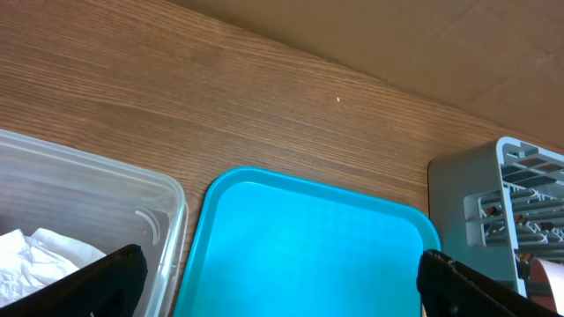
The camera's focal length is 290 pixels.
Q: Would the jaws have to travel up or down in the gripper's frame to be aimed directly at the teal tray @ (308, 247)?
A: Down.
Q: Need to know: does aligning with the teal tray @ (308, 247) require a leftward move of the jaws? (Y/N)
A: N.
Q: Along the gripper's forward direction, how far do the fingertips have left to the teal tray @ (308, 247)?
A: About 182 mm.
